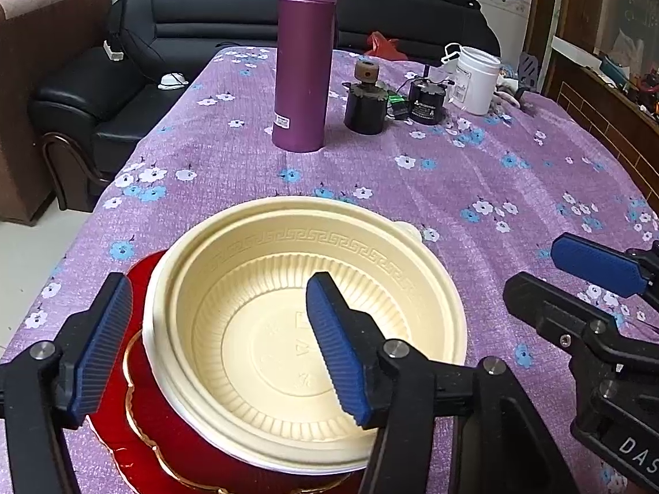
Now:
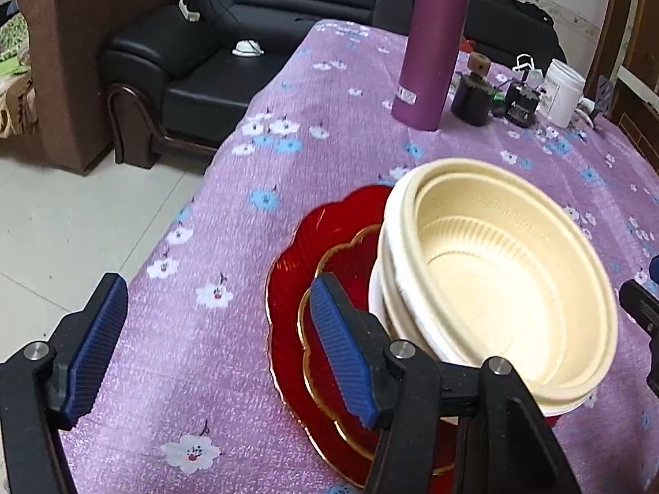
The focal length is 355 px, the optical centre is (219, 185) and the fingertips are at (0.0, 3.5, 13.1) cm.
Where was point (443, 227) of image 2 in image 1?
[263, 266]
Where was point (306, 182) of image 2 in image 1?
[164, 227]
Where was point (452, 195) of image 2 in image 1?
[265, 235]
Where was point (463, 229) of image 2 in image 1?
[291, 264]
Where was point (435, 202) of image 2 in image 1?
[239, 246]
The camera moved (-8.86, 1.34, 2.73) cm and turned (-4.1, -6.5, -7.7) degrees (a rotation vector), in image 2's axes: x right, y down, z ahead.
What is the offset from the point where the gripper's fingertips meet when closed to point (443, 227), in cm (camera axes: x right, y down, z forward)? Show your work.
Match in image 1: (263, 266)
Lens distortion: too large to triangulate
Estimated depth ~ 17.6 cm
Right of the camera ~ 13.0 cm
Down from the camera ~ 2.5 cm
Offset = (right, down, depth) - fingertips = (13.0, 2.5, 17.6) - (0.0, 3.5, 13.1) = (13.0, -1.0, 4.5) cm
Between the fingers? no
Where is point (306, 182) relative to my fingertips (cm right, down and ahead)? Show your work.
Match in image 1: (164, 227)
Lens distortion: small
Without the rotation = (164, 227) rotated by (4.1, 6.5, 7.7) degrees = (201, 196)
Parallax in x = 201 - 306 = -105 px
Pixels from centre = 201 - 219 = -18 px
Depth = (focal length * move right - pixels from centre * move ahead) / parallax = (355 * (-8.86) - (-18) * 2.73) / (-105) = (-3145.3 - (-49.14)) / (-105) = -3096.16 / (-105) = 29.5 cm
Right of the camera ~ 7.4 cm
Down from the camera ~ -0.3 cm
Offset = (right, down, depth) - fingertips = (7.4, -0.3, 29.5) - (0.0, 3.5, 13.1) = (7.4, -3.8, 16.4) cm
Between the fingers? no
